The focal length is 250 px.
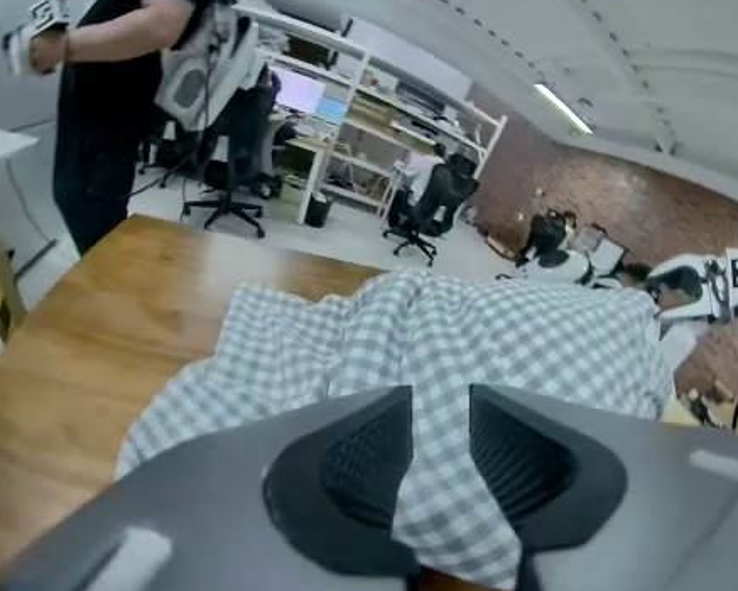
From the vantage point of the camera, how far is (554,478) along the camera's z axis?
0.208ft

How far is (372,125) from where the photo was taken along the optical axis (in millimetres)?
2377

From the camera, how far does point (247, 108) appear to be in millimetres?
1153

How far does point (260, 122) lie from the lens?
1.222 meters

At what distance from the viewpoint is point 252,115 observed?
1.184m

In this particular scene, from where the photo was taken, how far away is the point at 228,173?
51.44 inches
